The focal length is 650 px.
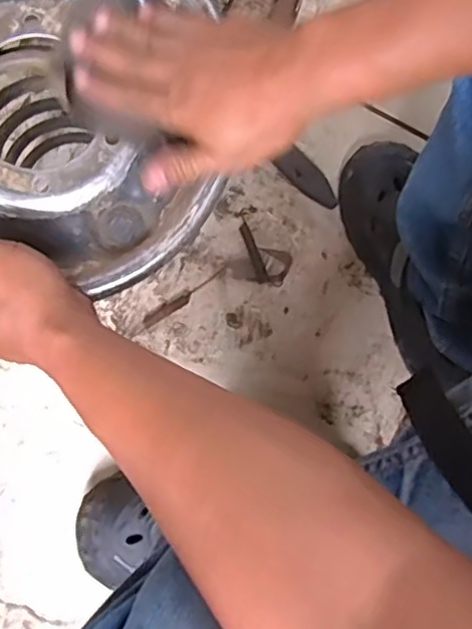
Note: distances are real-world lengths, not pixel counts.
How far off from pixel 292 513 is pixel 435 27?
235mm

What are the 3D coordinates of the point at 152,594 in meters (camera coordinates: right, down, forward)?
(-0.038, 0.120, 0.307)

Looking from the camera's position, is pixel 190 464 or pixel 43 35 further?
pixel 43 35

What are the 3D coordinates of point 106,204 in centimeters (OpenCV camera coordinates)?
(-8.9, -7.7, 43.7)

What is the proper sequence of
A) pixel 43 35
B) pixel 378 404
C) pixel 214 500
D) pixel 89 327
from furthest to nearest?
1. pixel 378 404
2. pixel 43 35
3. pixel 89 327
4. pixel 214 500

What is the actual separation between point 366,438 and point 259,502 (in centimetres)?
45.1

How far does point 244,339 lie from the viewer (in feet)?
2.336

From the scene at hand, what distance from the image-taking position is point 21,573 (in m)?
0.692

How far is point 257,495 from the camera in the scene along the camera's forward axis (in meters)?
0.284

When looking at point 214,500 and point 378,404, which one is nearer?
point 214,500

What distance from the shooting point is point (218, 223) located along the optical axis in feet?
2.366

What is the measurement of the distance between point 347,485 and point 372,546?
2.7 centimetres

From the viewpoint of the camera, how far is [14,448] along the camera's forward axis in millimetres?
704

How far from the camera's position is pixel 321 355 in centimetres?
71.7

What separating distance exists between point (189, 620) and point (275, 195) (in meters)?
0.516

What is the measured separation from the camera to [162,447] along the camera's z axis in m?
0.317

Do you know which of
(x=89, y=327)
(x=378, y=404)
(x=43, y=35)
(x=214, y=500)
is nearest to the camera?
(x=214, y=500)

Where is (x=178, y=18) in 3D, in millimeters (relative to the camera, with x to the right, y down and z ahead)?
(-38, -197, 406)

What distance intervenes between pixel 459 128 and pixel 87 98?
29.3 centimetres

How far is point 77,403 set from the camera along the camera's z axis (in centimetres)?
35.4

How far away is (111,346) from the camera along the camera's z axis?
361 millimetres

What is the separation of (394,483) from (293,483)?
0.092m
